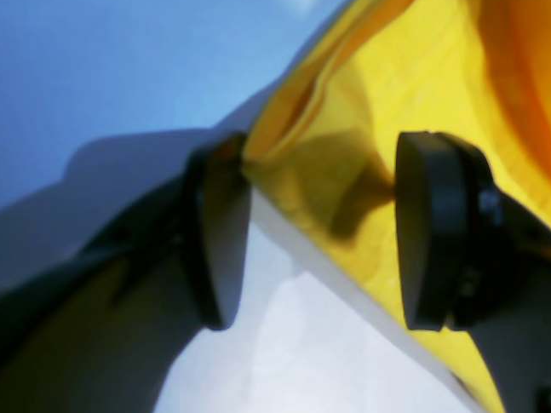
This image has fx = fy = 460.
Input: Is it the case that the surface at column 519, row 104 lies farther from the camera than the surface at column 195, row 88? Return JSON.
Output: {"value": true}
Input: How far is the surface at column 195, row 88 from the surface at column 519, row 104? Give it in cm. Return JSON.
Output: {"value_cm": 10.7}
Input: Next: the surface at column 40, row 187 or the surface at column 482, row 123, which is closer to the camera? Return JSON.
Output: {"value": "surface at column 40, row 187"}
